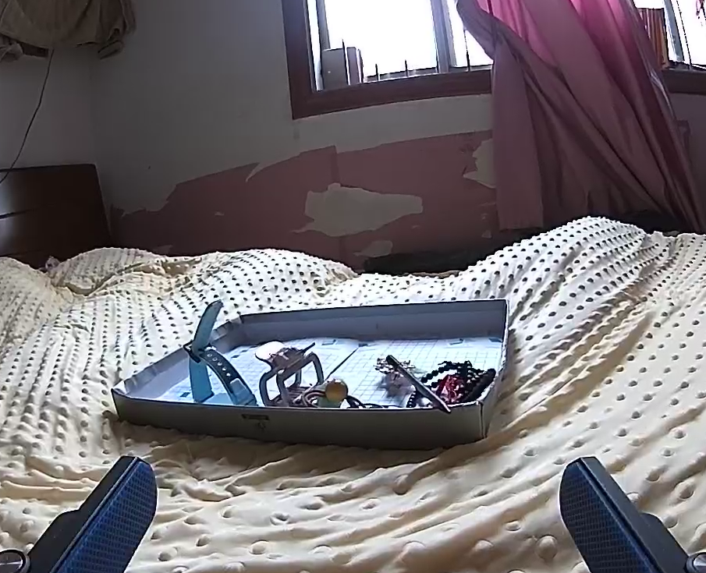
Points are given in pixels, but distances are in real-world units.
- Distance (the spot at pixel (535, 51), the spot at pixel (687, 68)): 50.0 cm
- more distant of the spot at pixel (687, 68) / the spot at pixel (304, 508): the spot at pixel (687, 68)
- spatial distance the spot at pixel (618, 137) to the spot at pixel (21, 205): 185.1 cm
